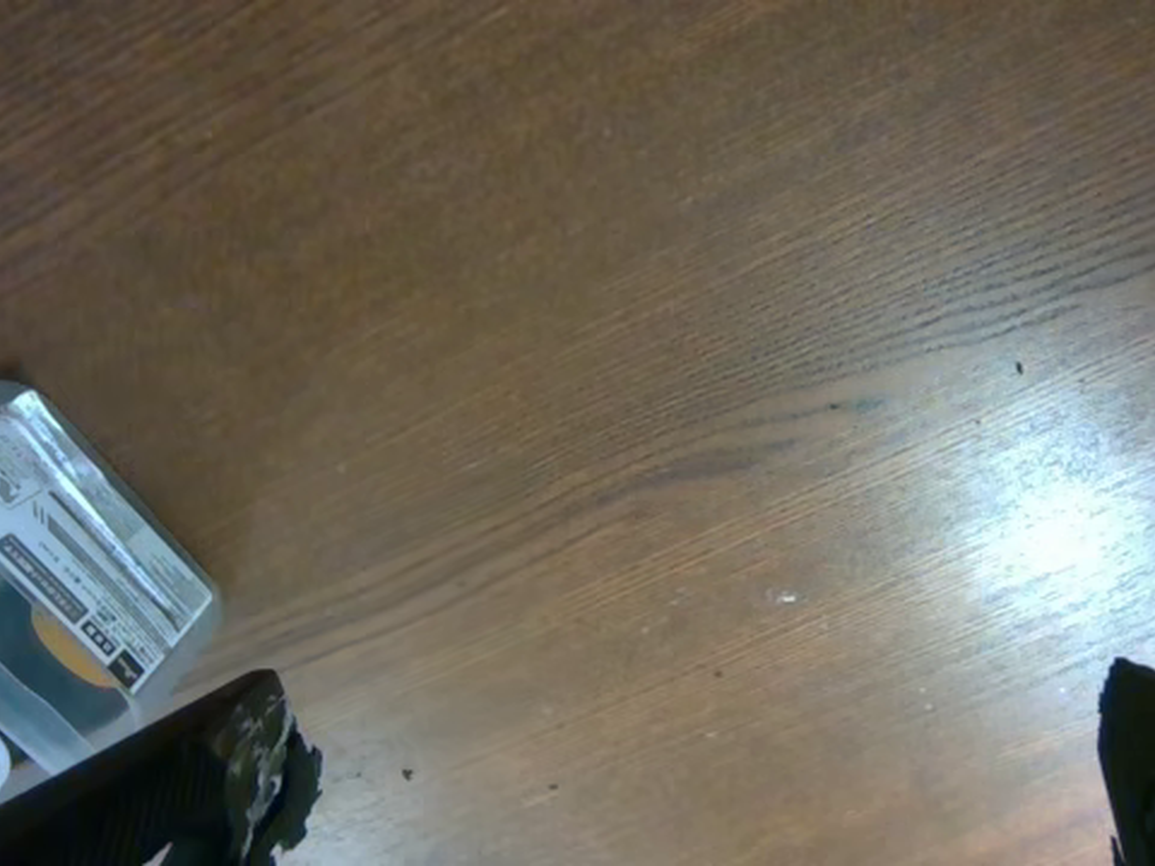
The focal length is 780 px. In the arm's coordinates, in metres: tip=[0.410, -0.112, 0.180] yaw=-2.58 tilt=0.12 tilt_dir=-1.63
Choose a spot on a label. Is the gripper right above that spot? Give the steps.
Label: pixel (3, 467)
Going straight down, the gripper lands at: (632, 354)
Error right in the image ≈ -0.187 m
Error up in the image ≈ -0.022 m
Image right, in the arm's axes = (cos(yaw), sin(yaw)) = (cos(-2.58), sin(-2.58)) = (-0.846, -0.533)
Image up, in the arm's axes = (-sin(yaw), cos(yaw)) = (0.533, -0.846)
Move = error right × image right + error up × image up = -0.187 × (-0.846, -0.533) + (-0.022) × (0.533, -0.846) = (0.146, 0.118) m
Target = tip + move = (0.410, -0.112) + (0.146, 0.118) = (0.556, 0.006) m
Length of the move = √(0.146² + 0.118²) = 0.188 m
Lined up (within 0.02 m)? 0.188 ≥ 0.02, so no
